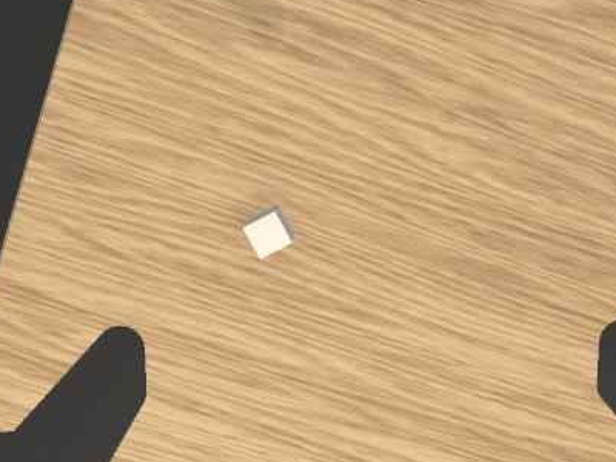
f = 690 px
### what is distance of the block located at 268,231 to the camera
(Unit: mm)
334 mm.

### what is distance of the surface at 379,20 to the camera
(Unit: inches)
12.9 in.

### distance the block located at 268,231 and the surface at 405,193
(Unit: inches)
2.8 in.

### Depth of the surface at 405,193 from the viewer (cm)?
34.6 cm.

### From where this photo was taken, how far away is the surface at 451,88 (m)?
0.333 m.

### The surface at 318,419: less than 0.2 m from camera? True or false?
False.

